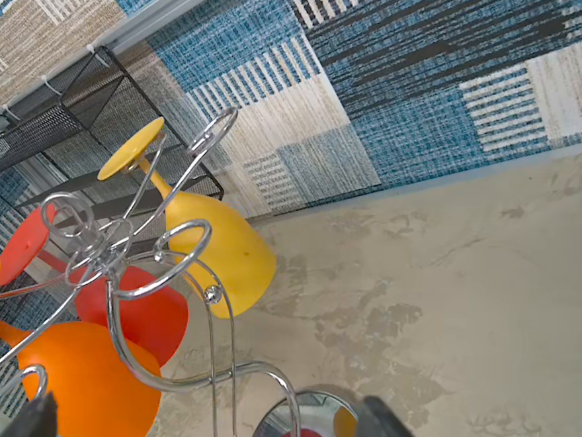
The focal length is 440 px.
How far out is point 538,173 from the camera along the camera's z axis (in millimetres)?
592

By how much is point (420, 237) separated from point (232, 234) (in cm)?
29.4

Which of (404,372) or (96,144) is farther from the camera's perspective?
(96,144)

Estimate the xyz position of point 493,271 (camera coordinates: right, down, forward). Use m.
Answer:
(0.207, 0.048, 0.533)

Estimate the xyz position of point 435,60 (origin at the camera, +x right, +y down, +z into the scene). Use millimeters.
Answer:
(172, -185, 583)

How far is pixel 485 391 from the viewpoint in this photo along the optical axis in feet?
1.506

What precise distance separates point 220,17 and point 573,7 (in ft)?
1.288

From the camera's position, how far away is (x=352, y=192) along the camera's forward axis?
2.446 feet

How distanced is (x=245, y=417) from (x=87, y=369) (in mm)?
280

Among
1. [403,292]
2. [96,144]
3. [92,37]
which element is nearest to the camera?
[403,292]

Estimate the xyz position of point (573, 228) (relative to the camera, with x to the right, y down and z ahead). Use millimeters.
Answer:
(279, 5, 525)

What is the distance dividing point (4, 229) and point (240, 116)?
52.9cm

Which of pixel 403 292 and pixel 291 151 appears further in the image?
pixel 291 151

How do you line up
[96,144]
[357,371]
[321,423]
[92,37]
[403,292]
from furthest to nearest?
[96,144] → [92,37] → [403,292] → [357,371] → [321,423]

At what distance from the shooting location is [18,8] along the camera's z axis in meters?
0.598

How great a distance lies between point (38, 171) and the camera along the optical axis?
82.8cm

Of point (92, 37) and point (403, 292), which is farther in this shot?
point (92, 37)

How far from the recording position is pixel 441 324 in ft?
1.707

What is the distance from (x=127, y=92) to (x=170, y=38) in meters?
0.132

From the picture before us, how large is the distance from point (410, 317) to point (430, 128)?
9.72 inches

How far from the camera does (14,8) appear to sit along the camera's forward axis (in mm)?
599

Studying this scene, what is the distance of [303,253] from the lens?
0.692m

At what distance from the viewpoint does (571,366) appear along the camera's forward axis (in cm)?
44.4
